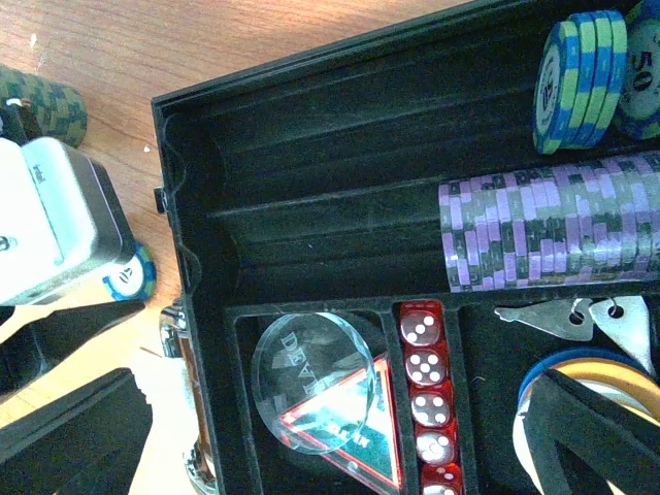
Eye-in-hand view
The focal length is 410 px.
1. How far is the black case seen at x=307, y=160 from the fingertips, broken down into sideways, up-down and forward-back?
1 centimeter left; 3 centimeters up; 11 centimeters forward
